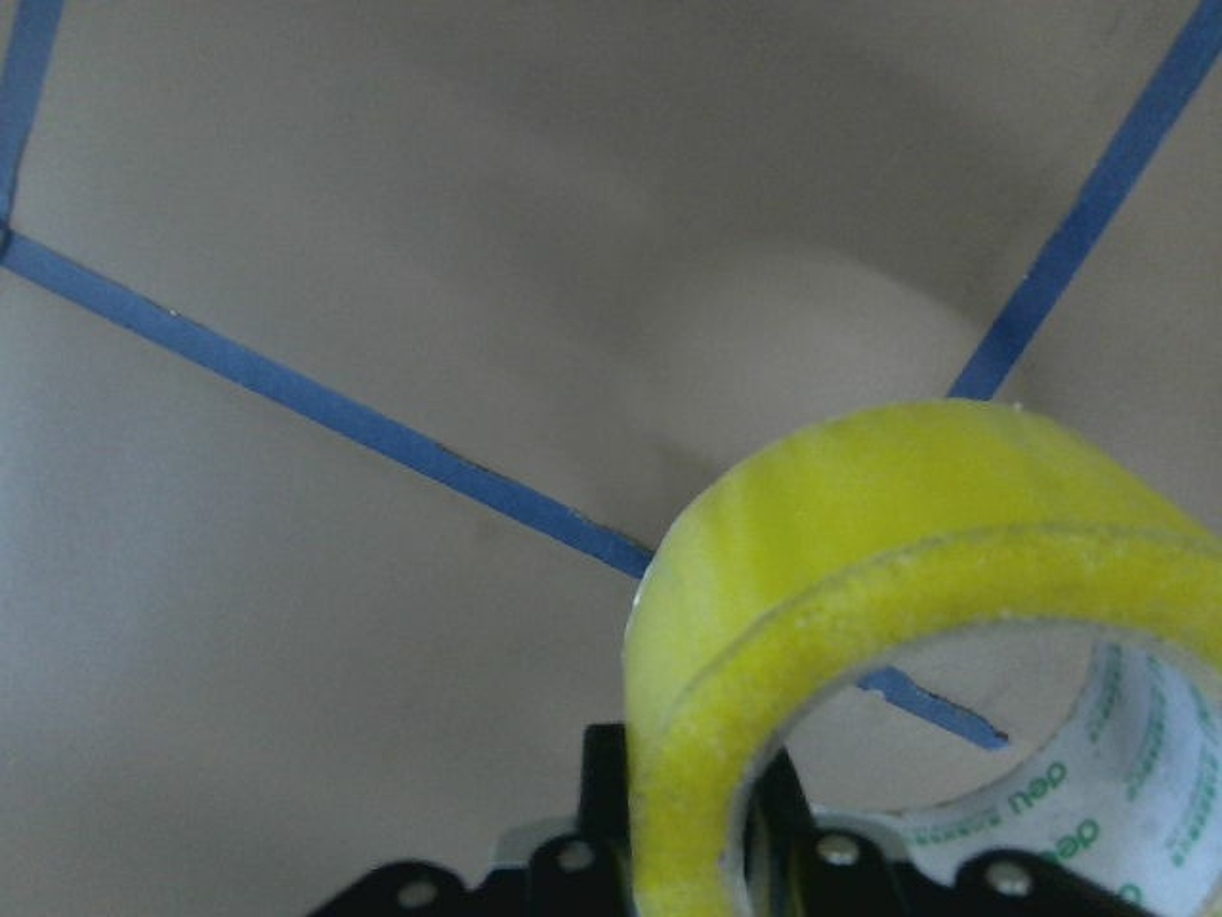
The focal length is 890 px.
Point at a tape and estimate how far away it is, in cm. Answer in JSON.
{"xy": [884, 530], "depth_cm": 11.9}
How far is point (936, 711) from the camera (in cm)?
24.6
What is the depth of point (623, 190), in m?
0.209
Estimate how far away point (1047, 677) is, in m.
0.240
